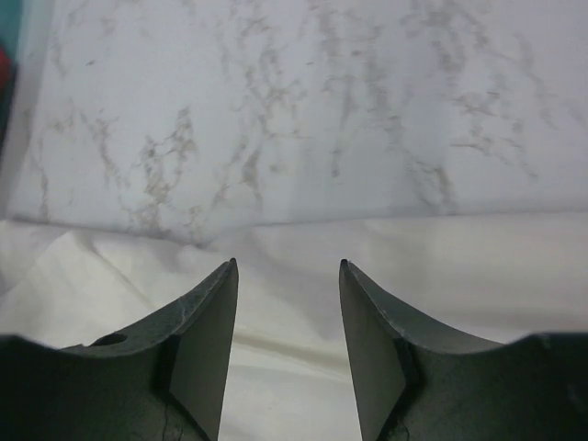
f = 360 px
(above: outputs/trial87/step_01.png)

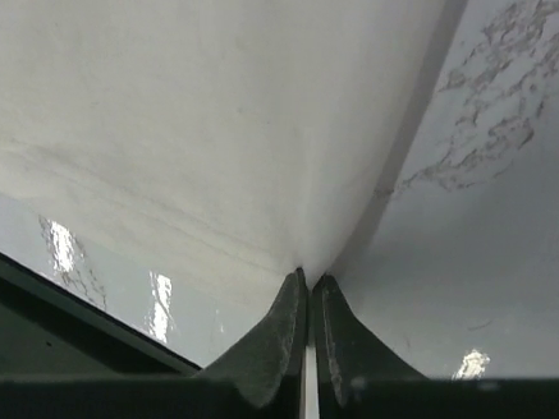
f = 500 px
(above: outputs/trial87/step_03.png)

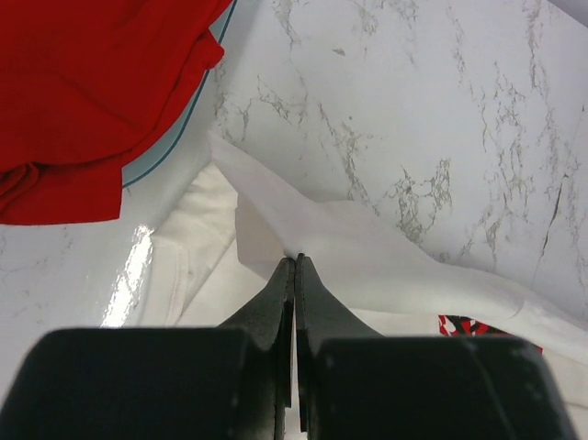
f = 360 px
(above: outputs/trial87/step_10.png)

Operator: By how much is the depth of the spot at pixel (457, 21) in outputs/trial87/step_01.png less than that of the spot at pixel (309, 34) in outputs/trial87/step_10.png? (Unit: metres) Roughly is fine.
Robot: 0.08 m
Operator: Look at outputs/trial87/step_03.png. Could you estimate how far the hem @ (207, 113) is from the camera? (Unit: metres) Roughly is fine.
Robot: 0.15 m
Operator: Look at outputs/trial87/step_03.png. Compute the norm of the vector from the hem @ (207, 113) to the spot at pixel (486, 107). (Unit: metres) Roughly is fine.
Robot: 0.08 m
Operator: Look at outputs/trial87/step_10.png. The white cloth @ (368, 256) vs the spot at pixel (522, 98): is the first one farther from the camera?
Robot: no
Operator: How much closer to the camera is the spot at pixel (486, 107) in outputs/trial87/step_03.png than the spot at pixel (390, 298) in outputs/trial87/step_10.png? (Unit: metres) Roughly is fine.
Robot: 0.14 m
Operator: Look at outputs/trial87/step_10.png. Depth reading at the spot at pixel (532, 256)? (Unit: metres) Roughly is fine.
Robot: 0.39 m
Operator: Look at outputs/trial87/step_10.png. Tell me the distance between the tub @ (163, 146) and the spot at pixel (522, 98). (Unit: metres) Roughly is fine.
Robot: 0.38 m
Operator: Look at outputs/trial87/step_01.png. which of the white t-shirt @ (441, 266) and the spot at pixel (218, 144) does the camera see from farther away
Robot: the spot at pixel (218, 144)
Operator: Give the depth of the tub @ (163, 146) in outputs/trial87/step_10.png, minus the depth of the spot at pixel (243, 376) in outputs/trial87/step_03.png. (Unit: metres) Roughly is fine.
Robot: 0.15 m
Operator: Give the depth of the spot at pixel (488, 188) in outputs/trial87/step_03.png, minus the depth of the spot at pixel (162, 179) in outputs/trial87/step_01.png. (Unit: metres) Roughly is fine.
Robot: -0.22 m
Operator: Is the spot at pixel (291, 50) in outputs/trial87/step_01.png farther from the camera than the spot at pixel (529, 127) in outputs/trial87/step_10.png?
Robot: no
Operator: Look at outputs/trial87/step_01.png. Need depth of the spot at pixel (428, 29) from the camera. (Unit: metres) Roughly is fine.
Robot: 0.26 m
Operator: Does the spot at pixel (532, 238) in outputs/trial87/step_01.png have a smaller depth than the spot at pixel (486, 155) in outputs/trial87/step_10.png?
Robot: yes
